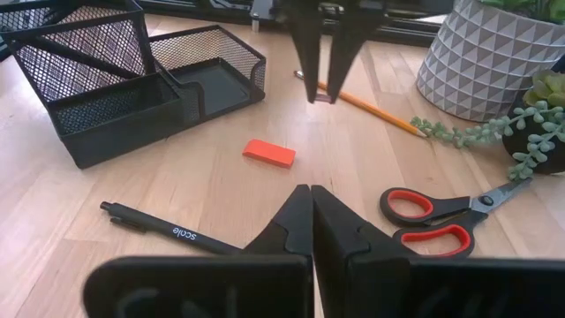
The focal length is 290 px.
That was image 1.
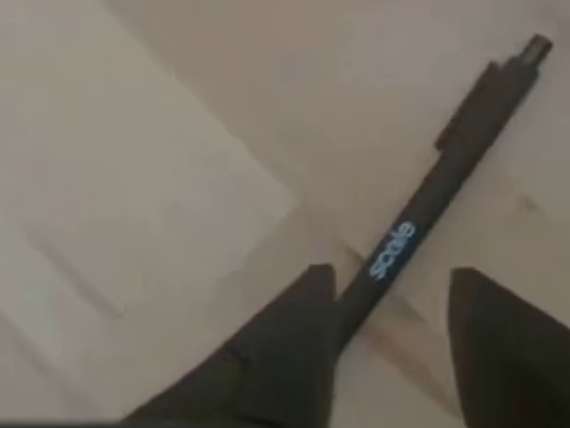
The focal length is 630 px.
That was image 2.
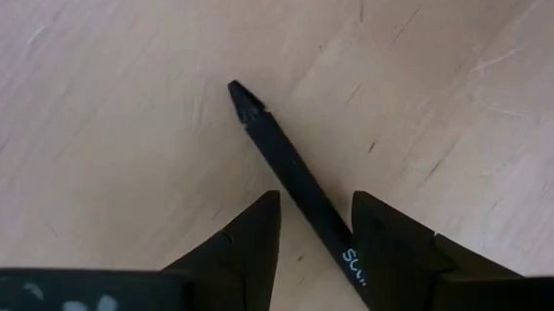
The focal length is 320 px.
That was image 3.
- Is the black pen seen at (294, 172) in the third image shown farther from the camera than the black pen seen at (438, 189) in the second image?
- no
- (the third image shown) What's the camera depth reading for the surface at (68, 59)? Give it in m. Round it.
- 0.09 m
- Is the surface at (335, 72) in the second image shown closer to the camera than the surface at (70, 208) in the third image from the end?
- yes
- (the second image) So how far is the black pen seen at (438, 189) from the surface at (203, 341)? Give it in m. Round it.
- 0.09 m
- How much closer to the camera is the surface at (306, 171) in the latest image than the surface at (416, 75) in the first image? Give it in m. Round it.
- 0.34 m
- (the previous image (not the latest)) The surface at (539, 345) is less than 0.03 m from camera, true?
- no
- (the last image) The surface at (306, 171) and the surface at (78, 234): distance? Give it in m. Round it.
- 0.07 m
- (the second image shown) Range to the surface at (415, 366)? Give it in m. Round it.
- 0.19 m
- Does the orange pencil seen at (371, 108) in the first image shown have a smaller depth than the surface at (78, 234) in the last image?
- no
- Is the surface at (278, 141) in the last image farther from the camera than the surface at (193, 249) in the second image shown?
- no
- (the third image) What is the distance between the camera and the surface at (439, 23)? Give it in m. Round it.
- 0.10 m
